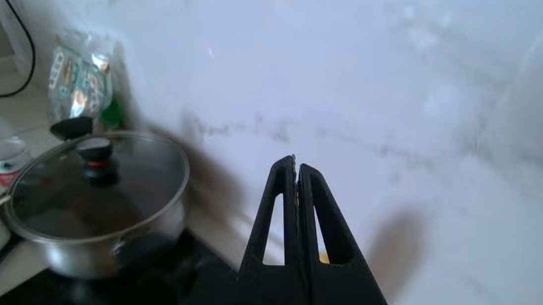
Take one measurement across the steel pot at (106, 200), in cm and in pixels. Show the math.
True span: about 23.7 cm
Edges: (28, 239), (187, 161)
Span in the image = sqrt((187 - 28)^2 + (239 - 161)^2) = 177 px
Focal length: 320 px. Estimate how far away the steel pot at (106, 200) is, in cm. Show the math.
Depth = focal length * true span / span in the image = 320 * 23.7 / 177 = 42.8 cm
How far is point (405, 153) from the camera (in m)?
0.327
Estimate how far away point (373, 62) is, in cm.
30.0
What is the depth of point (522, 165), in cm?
26.4
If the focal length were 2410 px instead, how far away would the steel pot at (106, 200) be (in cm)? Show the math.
Depth = focal length * true span / span in the image = 2410 * 23.7 / 177 = 322.7 cm
